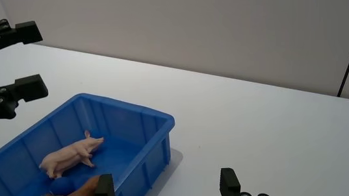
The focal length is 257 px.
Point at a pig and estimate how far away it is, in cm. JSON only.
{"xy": [74, 155], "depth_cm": 36.6}
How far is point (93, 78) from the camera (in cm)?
60.1
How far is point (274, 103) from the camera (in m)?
0.45
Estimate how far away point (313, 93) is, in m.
0.46
